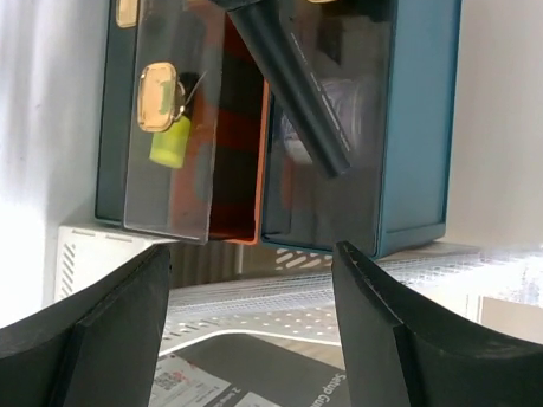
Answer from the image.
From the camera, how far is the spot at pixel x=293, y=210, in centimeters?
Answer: Depth: 28.6 centimeters.
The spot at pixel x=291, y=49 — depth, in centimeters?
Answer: The spot at pixel x=291, y=49 sits about 15.8 centimeters away.
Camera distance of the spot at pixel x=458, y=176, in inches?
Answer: Depth: 20.8 inches.
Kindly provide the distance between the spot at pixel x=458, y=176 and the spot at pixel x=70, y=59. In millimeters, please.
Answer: I'd say 413 millimeters.
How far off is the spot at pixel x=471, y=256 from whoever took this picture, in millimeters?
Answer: About 237 millimeters.
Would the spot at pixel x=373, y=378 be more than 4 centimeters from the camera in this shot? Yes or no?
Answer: yes
